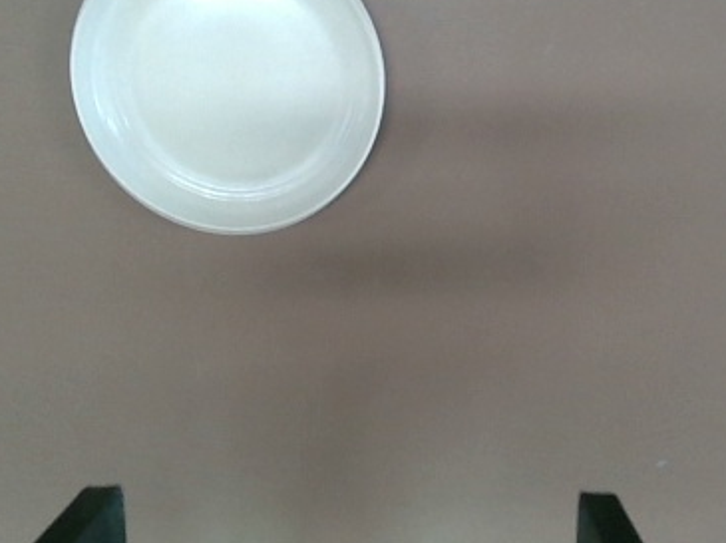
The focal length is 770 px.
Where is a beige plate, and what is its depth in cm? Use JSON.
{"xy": [227, 76], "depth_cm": 50.6}
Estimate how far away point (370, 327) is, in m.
0.57
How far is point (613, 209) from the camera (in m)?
0.55
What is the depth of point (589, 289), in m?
0.57
